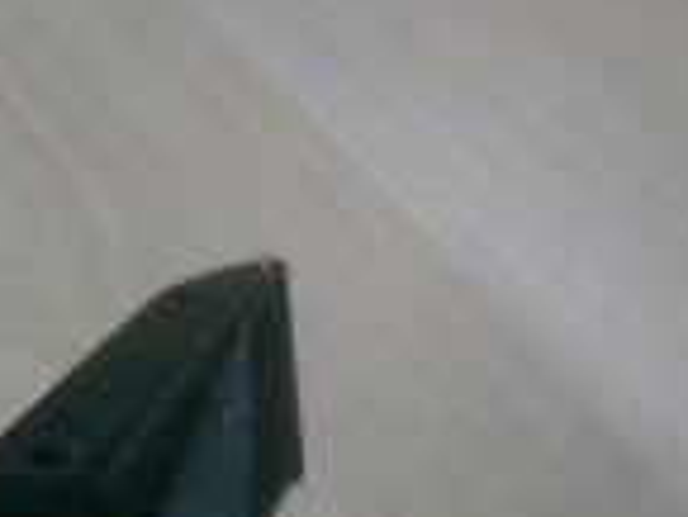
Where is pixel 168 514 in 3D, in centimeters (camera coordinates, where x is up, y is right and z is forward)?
(-1.8, -1.2, 7.7)

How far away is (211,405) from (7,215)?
103 mm

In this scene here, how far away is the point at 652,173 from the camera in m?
0.148

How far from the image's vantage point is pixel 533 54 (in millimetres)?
165

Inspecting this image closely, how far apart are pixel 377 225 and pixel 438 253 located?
0.44 inches

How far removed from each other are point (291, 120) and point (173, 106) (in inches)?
0.83

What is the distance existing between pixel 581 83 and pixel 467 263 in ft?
0.119

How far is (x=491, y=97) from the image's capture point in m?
0.163

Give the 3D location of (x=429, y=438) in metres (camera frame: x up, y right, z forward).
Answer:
(-0.024, 0.012, 0.137)

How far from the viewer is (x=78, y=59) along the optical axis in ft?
0.624

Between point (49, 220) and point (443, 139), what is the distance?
2.45 inches

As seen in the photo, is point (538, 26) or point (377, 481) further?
point (538, 26)

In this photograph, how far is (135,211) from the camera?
0.170 m

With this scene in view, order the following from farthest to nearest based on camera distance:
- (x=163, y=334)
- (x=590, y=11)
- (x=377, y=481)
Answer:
(x=590, y=11)
(x=377, y=481)
(x=163, y=334)

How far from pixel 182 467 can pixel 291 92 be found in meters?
0.104

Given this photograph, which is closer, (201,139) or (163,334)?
(163,334)

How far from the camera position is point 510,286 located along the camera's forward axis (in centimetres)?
14.5

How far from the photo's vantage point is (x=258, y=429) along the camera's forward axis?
0.301ft

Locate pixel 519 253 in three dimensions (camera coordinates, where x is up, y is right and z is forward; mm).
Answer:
(1, 25, 147)

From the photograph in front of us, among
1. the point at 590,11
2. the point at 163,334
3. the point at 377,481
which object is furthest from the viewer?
the point at 590,11

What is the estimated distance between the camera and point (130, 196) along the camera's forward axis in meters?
0.172

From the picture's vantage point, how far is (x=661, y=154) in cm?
15.0

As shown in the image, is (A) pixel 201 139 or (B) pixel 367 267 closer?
(B) pixel 367 267
